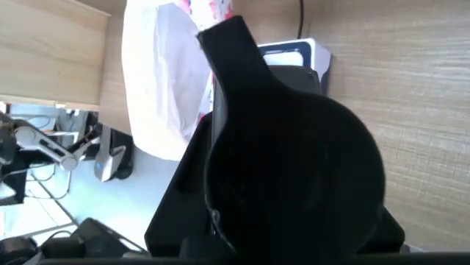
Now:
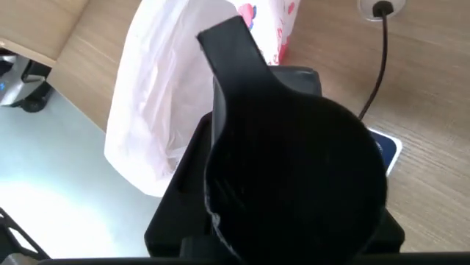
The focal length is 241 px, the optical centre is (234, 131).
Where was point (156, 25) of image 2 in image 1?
[140, 43]
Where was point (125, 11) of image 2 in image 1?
hidden
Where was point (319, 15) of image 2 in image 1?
out of view
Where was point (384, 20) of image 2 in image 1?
out of view
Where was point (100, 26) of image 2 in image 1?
[116, 66]
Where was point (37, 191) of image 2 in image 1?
[131, 222]
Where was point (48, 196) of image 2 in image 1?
[140, 224]
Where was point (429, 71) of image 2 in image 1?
out of view
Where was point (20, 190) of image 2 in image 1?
[120, 225]
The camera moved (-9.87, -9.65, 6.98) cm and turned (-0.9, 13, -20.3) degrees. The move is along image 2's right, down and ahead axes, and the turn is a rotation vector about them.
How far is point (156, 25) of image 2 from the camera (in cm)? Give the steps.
In image 1: (140, 43)
Lens distortion: small
Corrected for the turn = (140, 43) rotated by (0.9, -13, 20.3) degrees = (114, -12)
Shift in x = 114 - 156 = -42 px
Pixels from centre = 114 - 234 = -120 px
Depth = (focal length * move right - pixels from centre * move ahead) / shift = (241 * (-9.87) - (-120) * 6.98) / (-42) = (-2378.67 - (-837.6)) / (-42) = -1541.07 / (-42) = 36.7 cm
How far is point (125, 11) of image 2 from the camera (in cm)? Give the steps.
In image 1: hidden, so can't triangulate
Depth ≈ 51.7 cm
